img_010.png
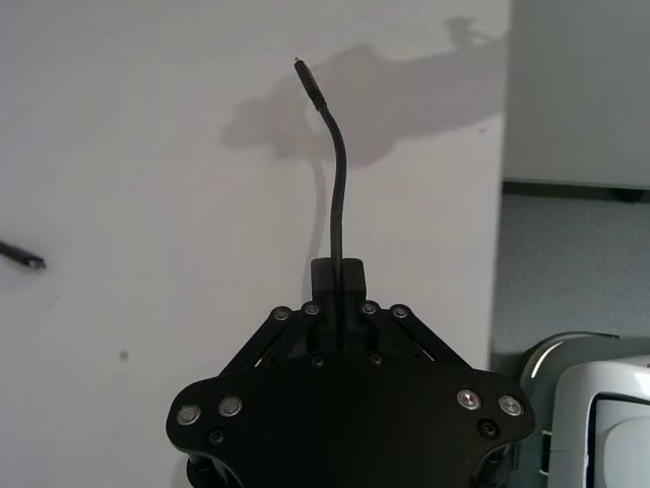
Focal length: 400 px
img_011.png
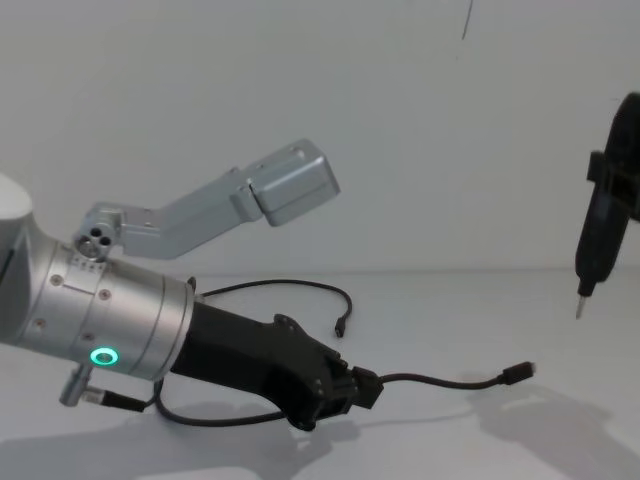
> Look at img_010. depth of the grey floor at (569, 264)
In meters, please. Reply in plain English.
It's roughly 1.260 m from the lens.
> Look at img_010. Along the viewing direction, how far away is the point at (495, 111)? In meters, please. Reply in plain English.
It's roughly 0.259 m from the lens.
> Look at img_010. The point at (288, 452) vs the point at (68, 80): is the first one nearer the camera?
yes
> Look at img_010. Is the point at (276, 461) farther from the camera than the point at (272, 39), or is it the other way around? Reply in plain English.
The point at (272, 39), it's more distant.
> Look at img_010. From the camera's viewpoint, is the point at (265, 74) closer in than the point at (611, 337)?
yes
